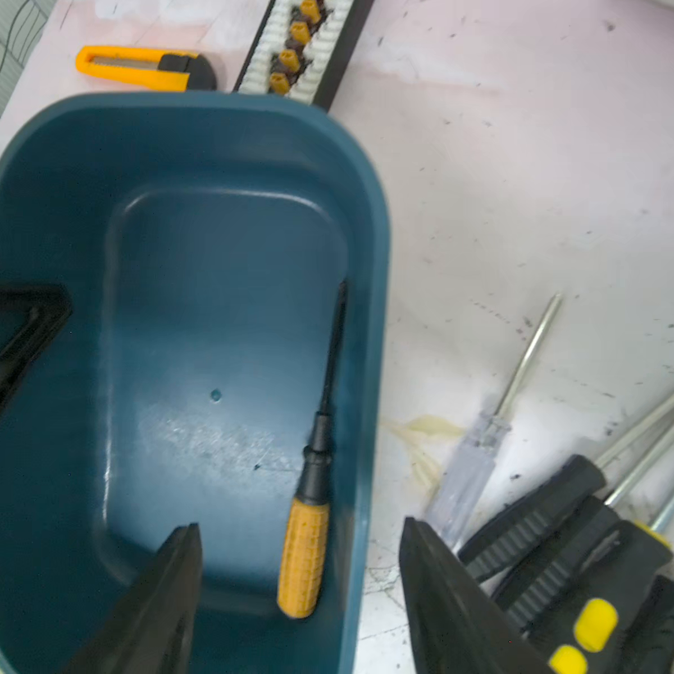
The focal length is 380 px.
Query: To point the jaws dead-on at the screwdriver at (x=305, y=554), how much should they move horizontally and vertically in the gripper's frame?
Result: right by 0.3 cm; down by 7.3 cm
